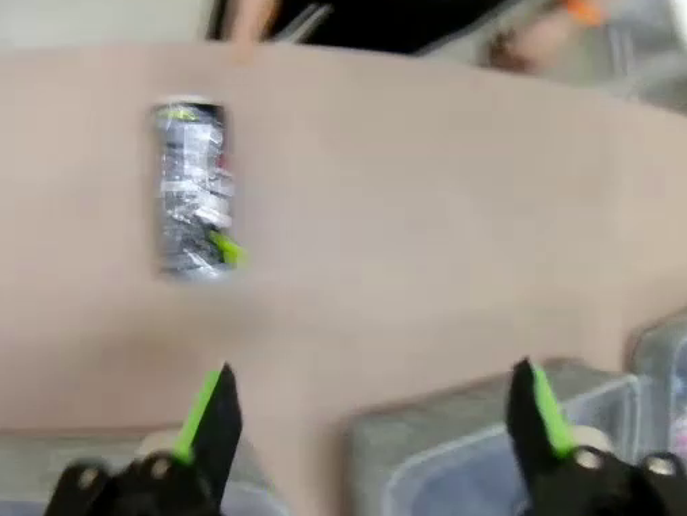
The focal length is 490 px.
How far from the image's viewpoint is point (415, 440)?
0.320 meters

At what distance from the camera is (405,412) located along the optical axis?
0.372 meters

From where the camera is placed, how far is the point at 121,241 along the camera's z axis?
31.1 cm

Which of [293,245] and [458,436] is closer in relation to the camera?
[458,436]

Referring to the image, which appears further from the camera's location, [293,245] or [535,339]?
[535,339]

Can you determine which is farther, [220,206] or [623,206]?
[623,206]

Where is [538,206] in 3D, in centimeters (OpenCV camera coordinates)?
(18.9, -4.9, 44.9)

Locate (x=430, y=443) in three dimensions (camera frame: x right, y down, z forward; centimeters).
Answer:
(5.8, 12.5, 31.2)

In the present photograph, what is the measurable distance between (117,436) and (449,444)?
22.5 cm

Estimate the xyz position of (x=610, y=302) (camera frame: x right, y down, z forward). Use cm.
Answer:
(29.4, 5.0, 48.6)

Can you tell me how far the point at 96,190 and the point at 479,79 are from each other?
34.3 centimetres

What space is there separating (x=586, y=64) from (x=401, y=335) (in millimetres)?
1811

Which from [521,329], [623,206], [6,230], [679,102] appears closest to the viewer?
[6,230]

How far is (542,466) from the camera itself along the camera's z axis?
9.9 cm

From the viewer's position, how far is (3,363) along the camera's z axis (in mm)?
276

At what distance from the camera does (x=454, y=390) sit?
40.5cm

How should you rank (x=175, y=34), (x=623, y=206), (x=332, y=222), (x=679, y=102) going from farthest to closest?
(x=679, y=102)
(x=175, y=34)
(x=623, y=206)
(x=332, y=222)

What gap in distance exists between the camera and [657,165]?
0.538m

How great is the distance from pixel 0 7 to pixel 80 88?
1092mm

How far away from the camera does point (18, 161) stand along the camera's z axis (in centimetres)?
28.2

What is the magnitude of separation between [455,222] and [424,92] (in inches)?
4.56

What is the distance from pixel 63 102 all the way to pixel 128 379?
0.199 metres

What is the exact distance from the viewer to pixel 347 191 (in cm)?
37.4
